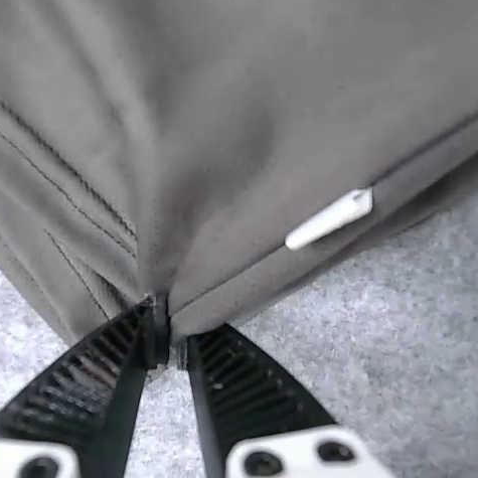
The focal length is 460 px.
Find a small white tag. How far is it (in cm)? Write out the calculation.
Position in the image: (329, 219)
Endpoints: (285, 240), (371, 197)
Span in the image = √((371 - 285)² + (240 - 197)²) = 96 px
Physical span ≈ 2.6 cm
Depth = focal length × physical span / span in the image = 460 × 2.6 / 96 = 12.5 cm
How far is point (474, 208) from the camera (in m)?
0.124
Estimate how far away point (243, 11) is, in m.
0.129
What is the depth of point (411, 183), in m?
0.127
